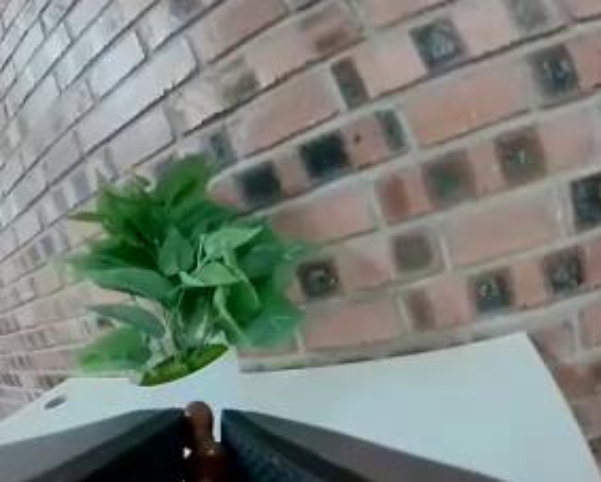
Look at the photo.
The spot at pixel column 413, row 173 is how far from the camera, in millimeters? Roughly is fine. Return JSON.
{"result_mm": 312}
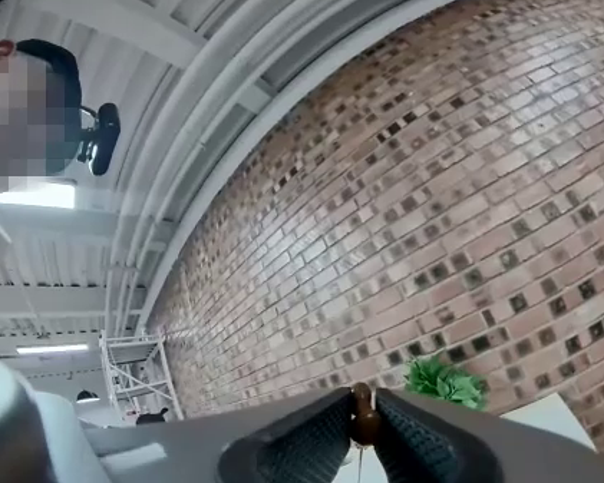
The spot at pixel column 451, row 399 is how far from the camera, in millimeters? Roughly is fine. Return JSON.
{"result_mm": 320}
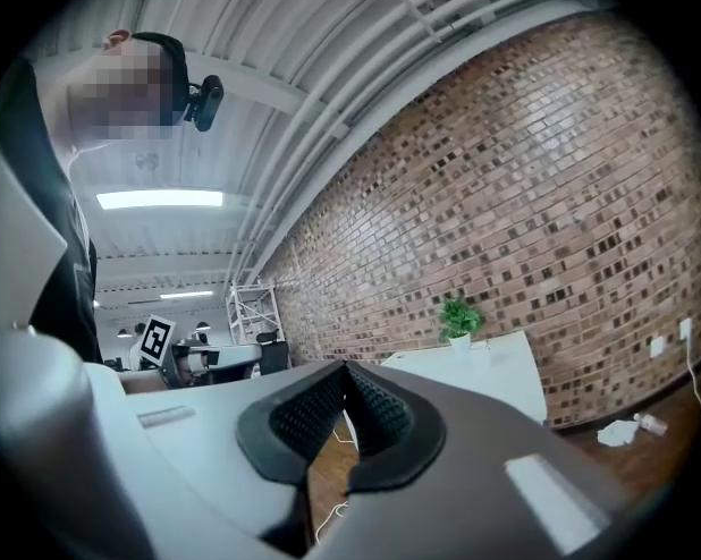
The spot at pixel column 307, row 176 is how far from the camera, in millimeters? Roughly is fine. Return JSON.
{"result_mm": 1763}
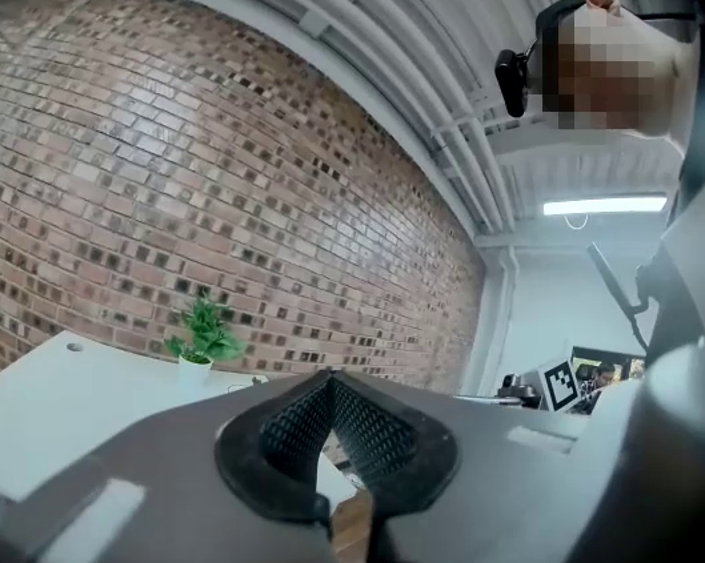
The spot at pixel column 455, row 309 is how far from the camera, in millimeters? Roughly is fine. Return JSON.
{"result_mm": 2102}
